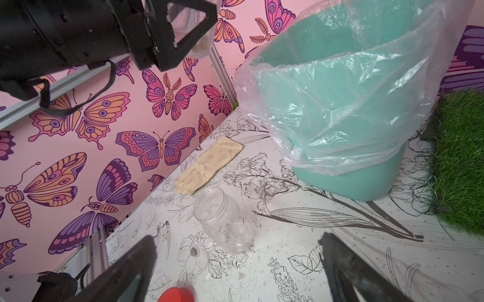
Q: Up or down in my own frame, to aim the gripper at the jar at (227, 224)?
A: down
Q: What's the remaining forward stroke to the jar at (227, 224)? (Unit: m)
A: around 0.143 m
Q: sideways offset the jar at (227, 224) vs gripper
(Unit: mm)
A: 19 mm to the left
